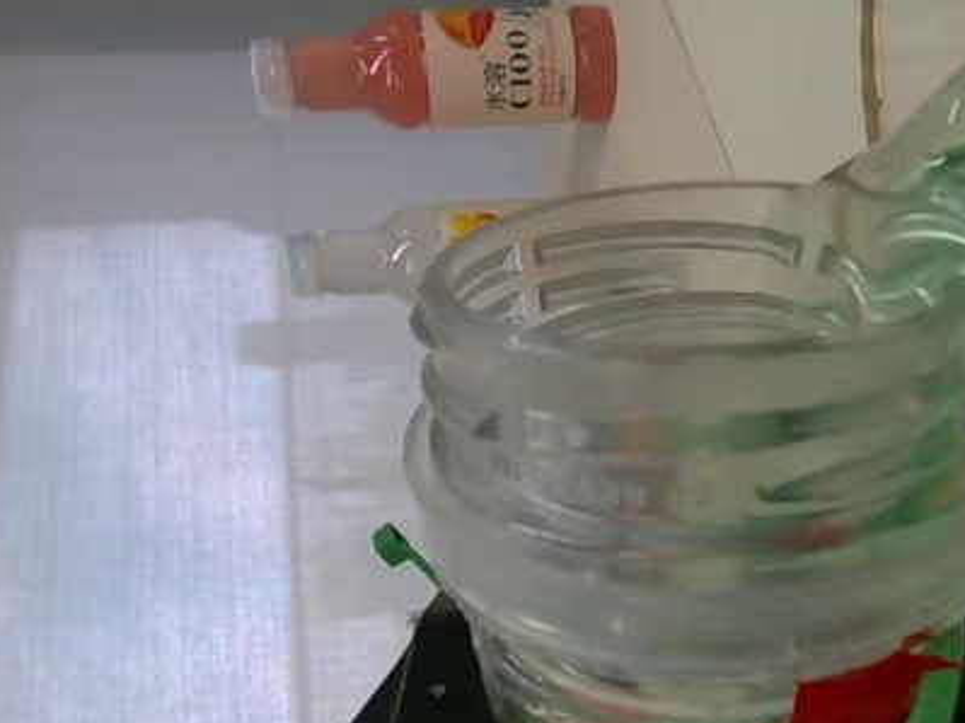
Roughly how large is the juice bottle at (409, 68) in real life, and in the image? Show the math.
Real size ≈ 19.6 cm
Edges: (255, 72), (615, 64)
Size in the image = √((615 - 255)² + (72 - 64)²) = 360 px
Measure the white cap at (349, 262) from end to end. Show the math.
Real size ≈ 5.7 cm
Edges: (290, 266), (386, 260)
Size in the image = √((386 - 290)² + (266 - 260)²) = 96 px
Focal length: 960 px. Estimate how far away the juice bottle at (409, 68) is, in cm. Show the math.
Depth = focal length · real size / size in the image = 960 · 19.6 / 360 = 52.3 cm
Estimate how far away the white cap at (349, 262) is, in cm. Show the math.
Depth = focal length · real size / size in the image = 960 · 5.7 / 96 = 57.0 cm
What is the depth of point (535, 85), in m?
0.52
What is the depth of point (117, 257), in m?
0.88
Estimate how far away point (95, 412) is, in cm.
83.3
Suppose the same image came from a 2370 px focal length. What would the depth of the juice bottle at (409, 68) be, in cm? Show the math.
Depth = focal length · real size / size in the image = 2370 · 19.6 / 360 = 129.0 cm
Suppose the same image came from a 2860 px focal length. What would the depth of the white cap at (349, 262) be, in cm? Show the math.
Depth = focal length · real size / size in the image = 2860 · 5.7 / 96 = 169.8 cm
